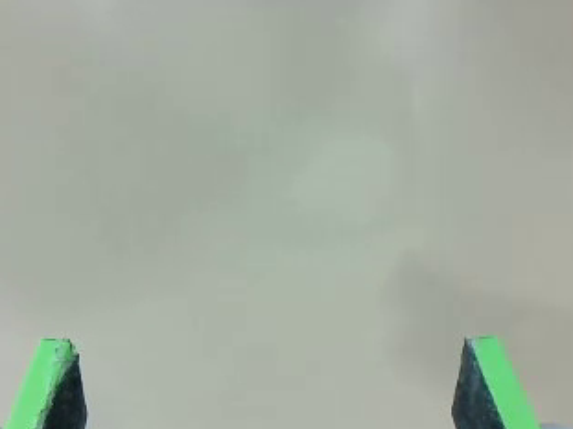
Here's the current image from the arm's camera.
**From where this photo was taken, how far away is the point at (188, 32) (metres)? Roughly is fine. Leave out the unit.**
0.32

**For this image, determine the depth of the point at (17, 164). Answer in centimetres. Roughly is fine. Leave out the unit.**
33

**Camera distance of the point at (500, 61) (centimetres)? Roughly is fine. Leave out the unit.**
30

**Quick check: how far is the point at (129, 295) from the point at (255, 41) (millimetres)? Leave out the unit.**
138

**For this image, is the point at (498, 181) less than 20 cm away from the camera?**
no

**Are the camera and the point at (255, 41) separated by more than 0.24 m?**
yes

